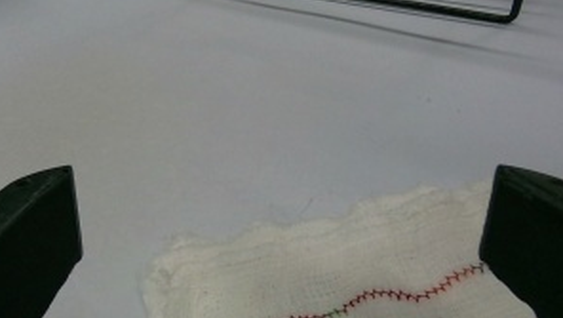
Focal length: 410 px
i need the depth for the spot at (537, 240)
8.2 cm
Let me know the depth of the spot at (229, 25).
28.9 cm
What distance separates the spot at (99, 126) from the camera?
23.9 cm
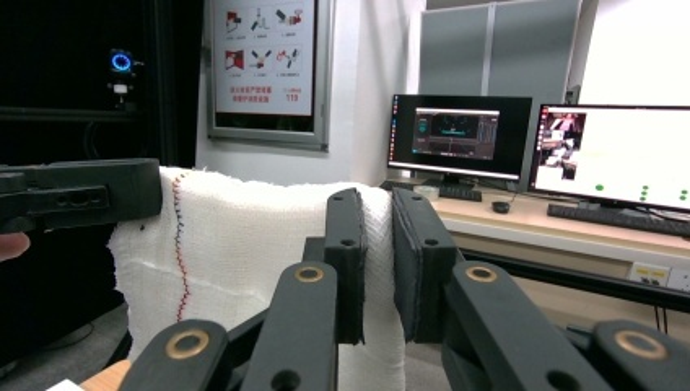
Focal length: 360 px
i need the depth for the spot at (296, 95)
142.6 cm
Let me know the depth of the spot at (298, 238).
11.2 cm
What distance separates the spot at (599, 263) from the camera?
107.7 cm
